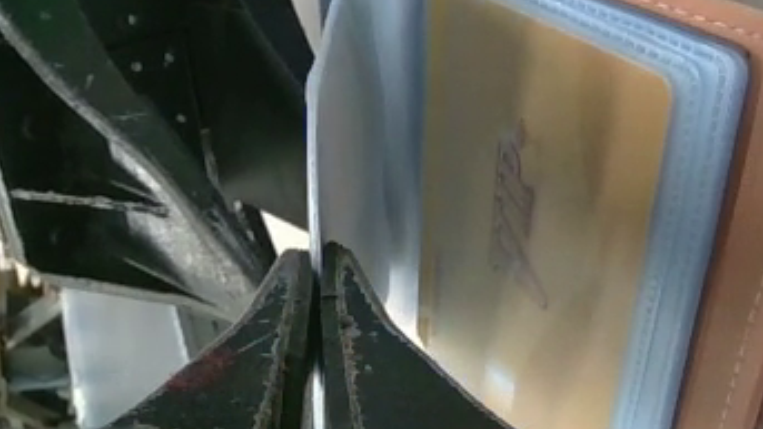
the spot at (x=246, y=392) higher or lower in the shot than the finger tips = Lower.
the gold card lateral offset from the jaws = 37 mm to the right.
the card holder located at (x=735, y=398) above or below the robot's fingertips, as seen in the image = Below.
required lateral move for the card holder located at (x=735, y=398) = Right.
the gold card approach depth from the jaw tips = 14 mm.
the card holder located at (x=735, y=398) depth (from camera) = 125 mm.
